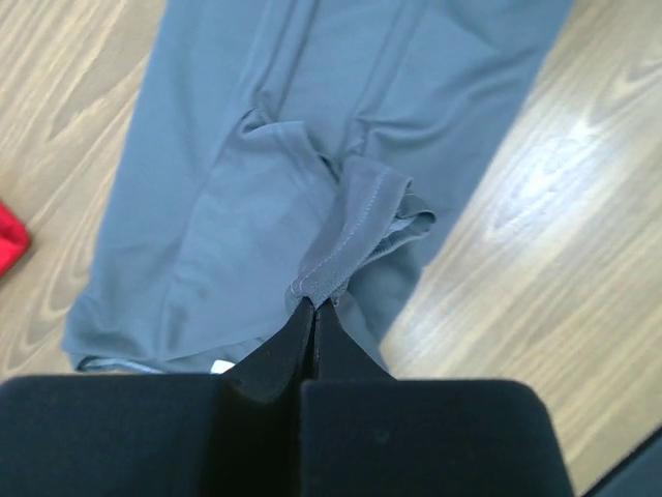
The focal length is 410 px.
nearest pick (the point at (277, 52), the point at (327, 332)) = point at (327, 332)
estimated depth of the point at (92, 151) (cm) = 29.2
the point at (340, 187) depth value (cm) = 27.0
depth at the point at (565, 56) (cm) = 26.3
